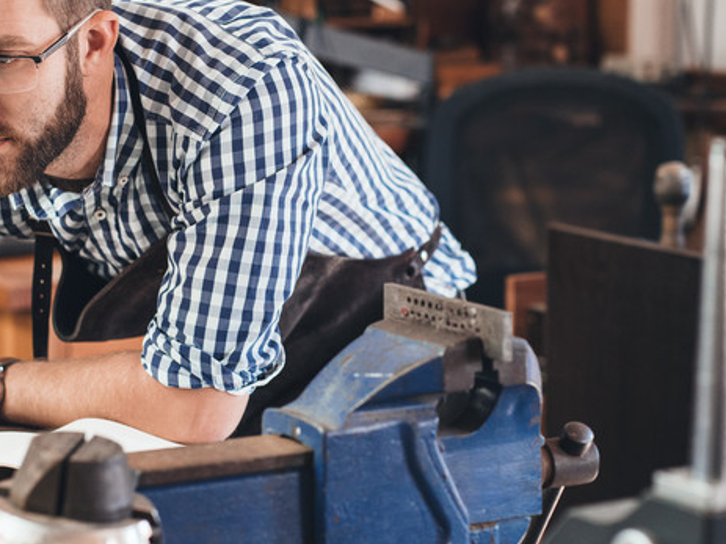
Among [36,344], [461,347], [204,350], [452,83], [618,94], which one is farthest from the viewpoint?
[452,83]

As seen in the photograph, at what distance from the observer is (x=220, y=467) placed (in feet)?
3.64

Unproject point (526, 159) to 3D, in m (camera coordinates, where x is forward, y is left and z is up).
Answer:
(3.40, -0.36, 0.25)

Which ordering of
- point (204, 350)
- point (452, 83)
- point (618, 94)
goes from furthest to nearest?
point (452, 83) > point (618, 94) > point (204, 350)

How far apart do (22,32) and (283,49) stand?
31 centimetres

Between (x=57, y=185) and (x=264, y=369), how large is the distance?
0.35 m

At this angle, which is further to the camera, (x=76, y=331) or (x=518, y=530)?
(x=76, y=331)

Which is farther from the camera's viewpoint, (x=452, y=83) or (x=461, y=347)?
(x=452, y=83)

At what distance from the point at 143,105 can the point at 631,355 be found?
868mm

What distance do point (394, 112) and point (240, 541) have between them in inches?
130

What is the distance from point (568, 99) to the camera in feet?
11.0

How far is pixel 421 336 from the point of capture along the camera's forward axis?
1.22 m

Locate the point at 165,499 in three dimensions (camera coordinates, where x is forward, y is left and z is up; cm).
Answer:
(108, 14, -16)

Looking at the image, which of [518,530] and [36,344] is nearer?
[518,530]

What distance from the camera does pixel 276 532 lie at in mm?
1137

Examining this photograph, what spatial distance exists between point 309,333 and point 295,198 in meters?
0.25

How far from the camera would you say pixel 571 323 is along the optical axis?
2369mm

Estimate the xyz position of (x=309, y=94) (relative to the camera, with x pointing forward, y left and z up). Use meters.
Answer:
(1.76, 0.06, 0.20)

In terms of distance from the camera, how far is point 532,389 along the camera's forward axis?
124cm

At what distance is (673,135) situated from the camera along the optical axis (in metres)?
3.27

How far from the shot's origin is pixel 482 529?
49.2 inches

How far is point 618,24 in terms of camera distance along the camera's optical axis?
5.25m

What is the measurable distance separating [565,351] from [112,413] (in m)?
0.94
